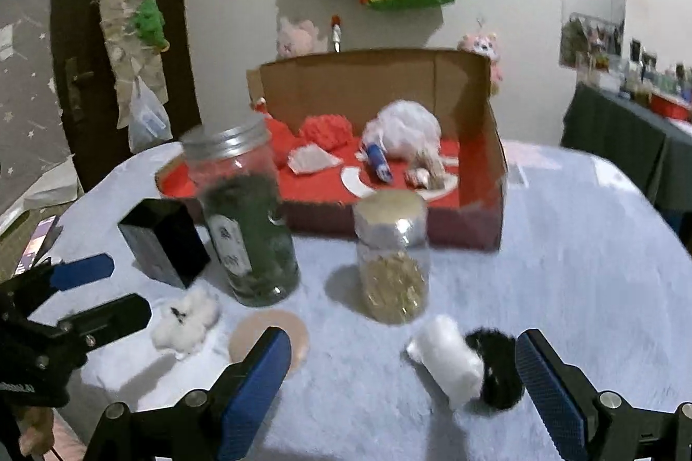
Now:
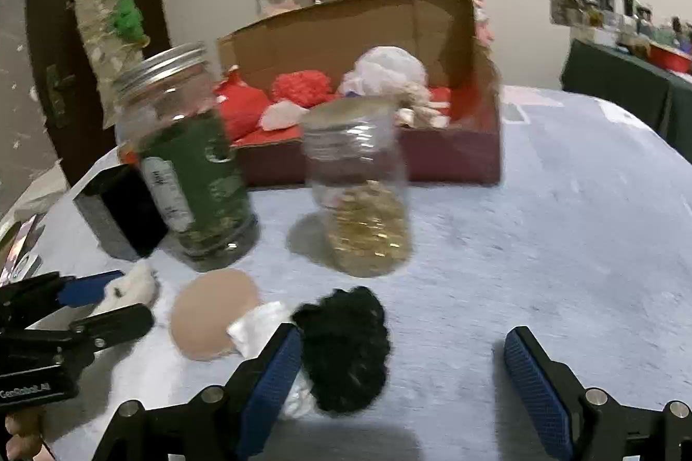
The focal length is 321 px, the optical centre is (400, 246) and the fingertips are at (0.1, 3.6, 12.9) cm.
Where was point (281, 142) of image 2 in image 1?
[323, 203]
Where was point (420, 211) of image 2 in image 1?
[434, 272]
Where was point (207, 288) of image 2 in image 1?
[262, 324]
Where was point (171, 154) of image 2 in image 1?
[237, 215]
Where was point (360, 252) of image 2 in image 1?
[389, 307]
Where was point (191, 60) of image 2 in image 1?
[258, 139]
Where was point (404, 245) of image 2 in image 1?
[421, 303]
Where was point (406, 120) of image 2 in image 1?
[423, 181]
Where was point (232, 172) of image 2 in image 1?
[284, 229]
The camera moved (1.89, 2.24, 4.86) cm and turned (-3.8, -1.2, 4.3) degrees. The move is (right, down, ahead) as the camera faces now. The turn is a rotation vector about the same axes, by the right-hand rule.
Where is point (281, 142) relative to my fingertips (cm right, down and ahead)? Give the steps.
Same point in image 1: (323, 203)
Lens distortion: too large to triangulate
Depth: about 19.0 cm
Right of the camera: about -7.7 cm
Down from the camera: about -6.7 cm
Offset = (right, down, depth) - fingertips = (-7.7, -6.7, 19.0) - (0.1, 3.6, 12.9) = (-7.8, -10.3, 6.1) cm
If I closed now, would that point be between the fingertips? no
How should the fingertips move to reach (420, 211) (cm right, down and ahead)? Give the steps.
Same point in image 1: (434, 272)
Lens distortion: small
Corrected for the turn = (434, 272) rotated by (3.8, 1.2, -4.3) degrees = (442, 248)
Disparity in y = 248 - 211 = 37 px
Pixels from centre = 248 - 246 = 2 px
Depth = (focal length * move down - pixels from centre * move ahead) / disparity = (321 * 2.24 - 2 * 4.86) / 37 = (719.04 - 9.72) / 37 = 709.32 / 37 = 19.2 cm
Right of the camera = (x - centre x) * depth / focal length = (420 - 400) * 19.2 / 321 = 1.2 cm
Down from the camera = (y - centre y) * depth / focal length = (211 - 246) * 19.2 / 321 = -2.1 cm
Offset = (right, down, depth) - fingertips = (1.2, -2.1, 19.2) - (0.1, 3.6, 12.9) = (1.1, -5.7, 6.3) cm
If I closed now, would that point be between the fingertips? no
